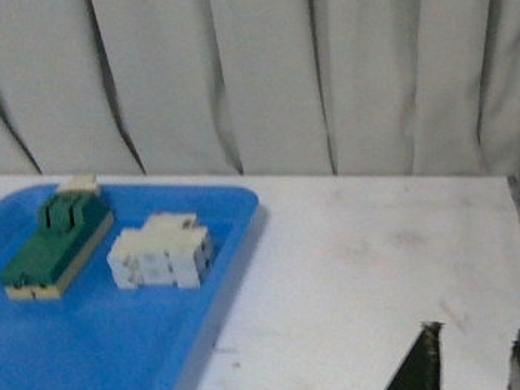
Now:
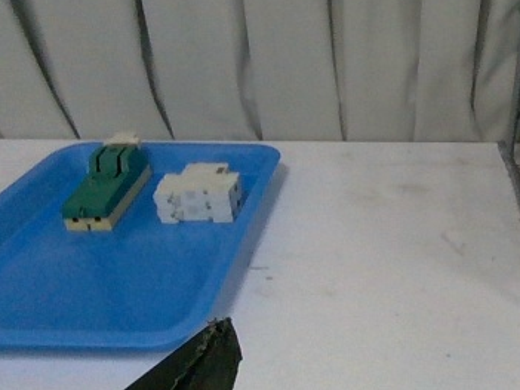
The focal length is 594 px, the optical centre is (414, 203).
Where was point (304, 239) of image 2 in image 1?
[281, 309]
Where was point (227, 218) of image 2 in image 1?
[193, 283]
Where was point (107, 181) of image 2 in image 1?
[57, 238]
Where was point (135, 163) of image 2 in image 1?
[92, 214]
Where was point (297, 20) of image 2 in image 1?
[274, 45]
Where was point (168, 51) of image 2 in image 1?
[130, 80]
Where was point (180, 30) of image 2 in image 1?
[142, 57]
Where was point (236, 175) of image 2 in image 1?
[204, 231]
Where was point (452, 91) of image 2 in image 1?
[455, 122]
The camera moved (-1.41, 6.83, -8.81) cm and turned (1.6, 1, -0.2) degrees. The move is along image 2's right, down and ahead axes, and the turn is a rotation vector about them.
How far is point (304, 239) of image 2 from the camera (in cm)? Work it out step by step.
Same point in image 1: (281, 309)
Lens distortion: small
Without the rotation = (281, 309) rotated by (-1.6, -1, 0.2) degrees = (269, 326)
Disparity in y = 326 - 239 = 87 px
Pixels from centre = 326 - 203 = 123 px
Depth = (focal length · move down - pixels from centre · move ahead) / disparity = (594 · 6.83 - 123 · (-8.81)) / 87 = (4057.02 - (-1083.63)) / 87 = 5140.65 / 87 = 59.1 cm
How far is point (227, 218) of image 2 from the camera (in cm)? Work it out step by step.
Same point in image 1: (193, 283)
Lens distortion: small
Without the rotation = (193, 283) rotated by (-1.6, -1, 0.2) degrees = (180, 300)
Disparity in y = 300 - 218 = 82 px
Pixels from centre = 300 - 203 = 97 px
Depth = (focal length · move down - pixels from centre · move ahead) / disparity = (594 · 6.83 - 97 · (-8.81)) / 82 = (4057.02 - (-854.57)) / 82 = 4911.59 / 82 = 59.9 cm
